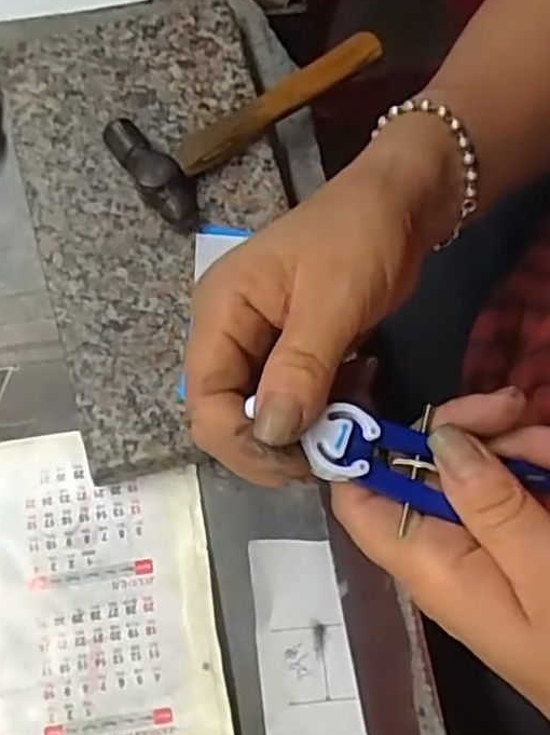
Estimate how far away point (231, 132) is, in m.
0.362
